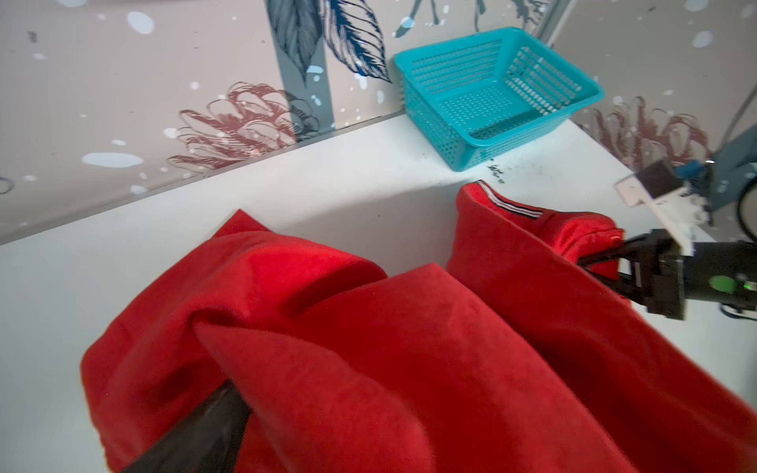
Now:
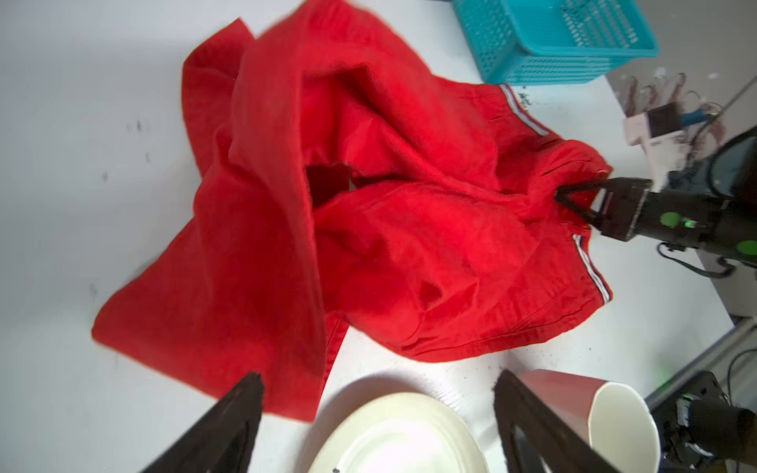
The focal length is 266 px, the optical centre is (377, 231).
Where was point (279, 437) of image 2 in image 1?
out of view
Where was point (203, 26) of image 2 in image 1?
[208, 216]
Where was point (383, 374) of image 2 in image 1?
out of view
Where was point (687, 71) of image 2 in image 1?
[643, 94]
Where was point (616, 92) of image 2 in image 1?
[584, 126]
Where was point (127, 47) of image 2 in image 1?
[153, 258]
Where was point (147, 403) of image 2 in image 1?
out of view
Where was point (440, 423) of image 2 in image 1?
out of view
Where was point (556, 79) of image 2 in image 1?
[518, 143]
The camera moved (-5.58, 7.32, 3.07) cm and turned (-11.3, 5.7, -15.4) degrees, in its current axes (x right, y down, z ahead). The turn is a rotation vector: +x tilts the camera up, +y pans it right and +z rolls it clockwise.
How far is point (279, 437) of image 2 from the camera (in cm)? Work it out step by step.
Match in image 1: out of view, so can't triangulate
Depth ≈ 25.1 cm
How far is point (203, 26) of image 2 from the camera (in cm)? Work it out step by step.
Match in image 1: (208, 216)
Lens distortion: small, but non-square pixels can throw off triangulation
Depth ≈ 34.6 cm
